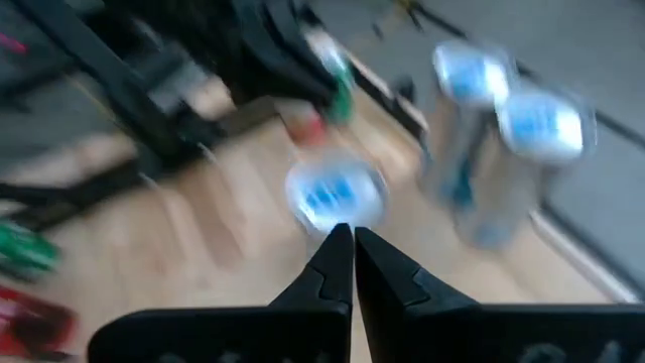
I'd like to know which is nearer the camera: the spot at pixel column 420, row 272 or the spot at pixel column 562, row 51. spot at pixel column 420, row 272
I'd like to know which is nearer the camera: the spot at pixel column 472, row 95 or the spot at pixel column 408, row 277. spot at pixel column 408, row 277
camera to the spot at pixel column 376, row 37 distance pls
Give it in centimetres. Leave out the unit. 222
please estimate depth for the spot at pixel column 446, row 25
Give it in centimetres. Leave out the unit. 220
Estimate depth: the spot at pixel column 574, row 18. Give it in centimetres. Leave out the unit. 207
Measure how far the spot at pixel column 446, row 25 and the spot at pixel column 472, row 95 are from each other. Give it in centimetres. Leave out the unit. 233
